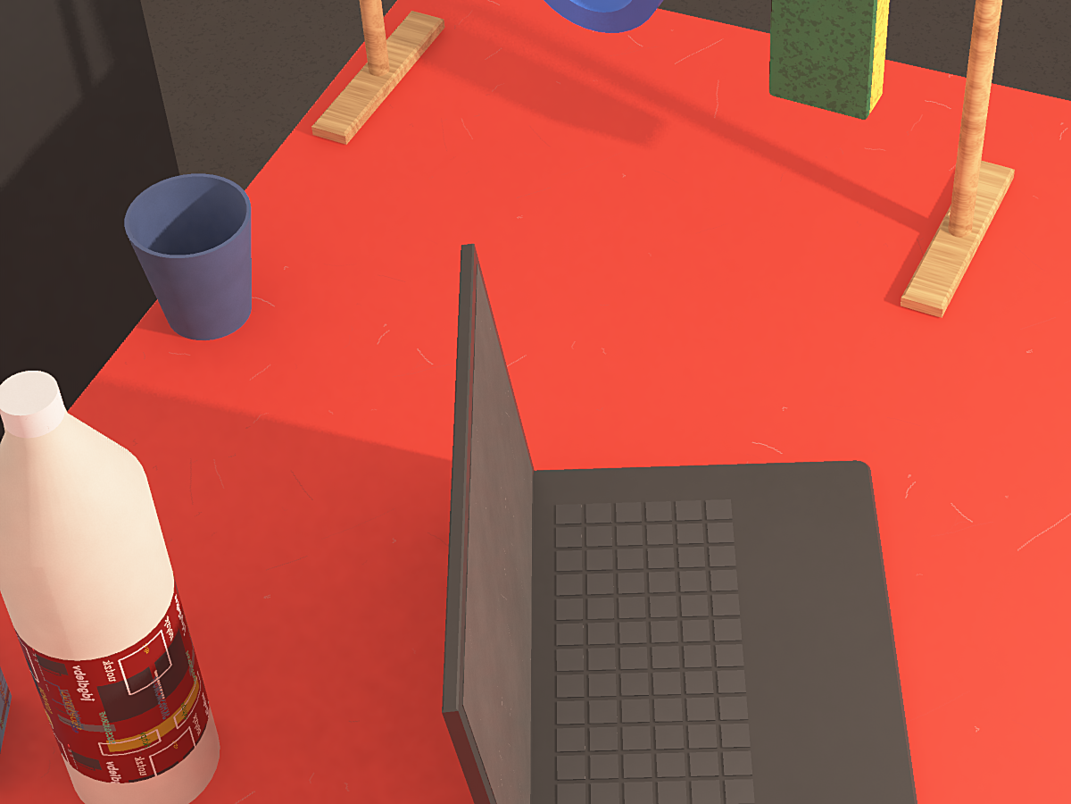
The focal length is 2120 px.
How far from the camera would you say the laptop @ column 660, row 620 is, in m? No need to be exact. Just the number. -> 1.3
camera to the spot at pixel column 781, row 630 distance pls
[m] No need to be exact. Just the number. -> 1.3
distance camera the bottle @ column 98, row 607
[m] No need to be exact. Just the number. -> 1.1
